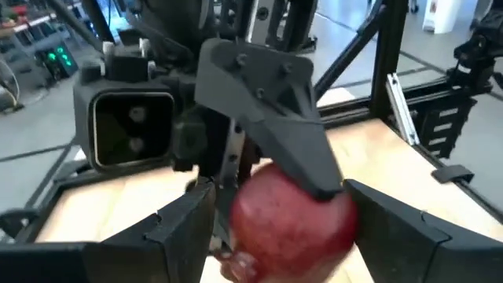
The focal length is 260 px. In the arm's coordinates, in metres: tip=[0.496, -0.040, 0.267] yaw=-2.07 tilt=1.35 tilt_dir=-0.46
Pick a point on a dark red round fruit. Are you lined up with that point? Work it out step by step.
Dark red round fruit: pixel (292, 226)
Where the gripper would land if it went straight down: (276, 188)
Error right in the picture ≈ 0.004 m
Error up in the picture ≈ -0.030 m
Picture right, in the arm's axes = (cos(yaw), sin(yaw)) = (cos(-2.07), sin(-2.07)) = (-0.479, -0.878)
Picture up, in the arm's axes = (-sin(yaw), cos(yaw)) = (0.878, -0.479)
Move = error right * picture right + error up * picture up = 0.004 * (-0.479, -0.878) + (-0.030) * (0.878, -0.479) = (-0.028, 0.011) m
Goal = tip + move = (0.496, -0.040) + (-0.028, 0.011) = (0.468, -0.029) m
Distance to move = sqrt((-0.028)^2 + 0.011^2) = 0.030 m
Lined up (within 0.02 m)? 0.030 >= 0.02, so no
